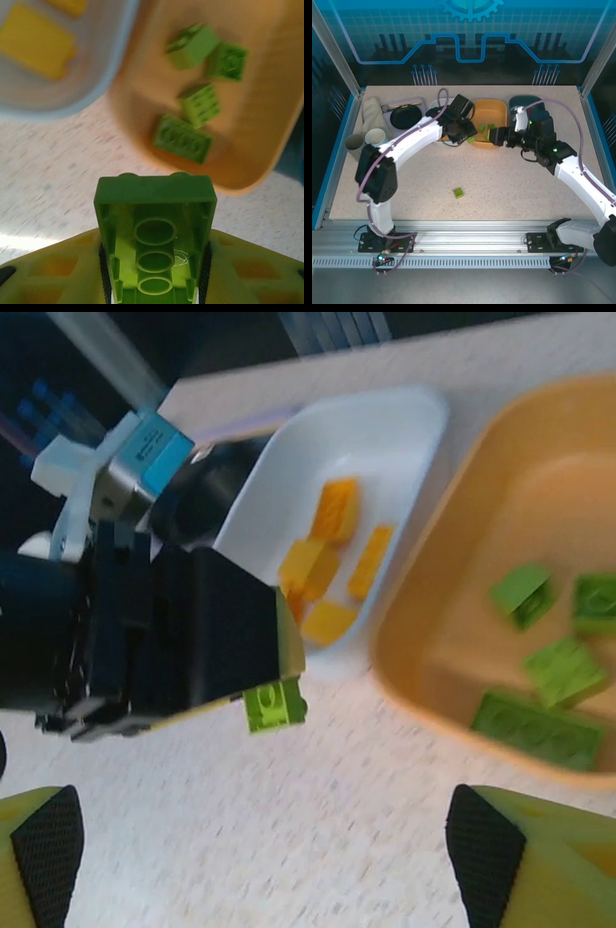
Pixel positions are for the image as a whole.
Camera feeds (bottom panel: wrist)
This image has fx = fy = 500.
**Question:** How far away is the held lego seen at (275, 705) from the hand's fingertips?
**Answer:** 0.127m.

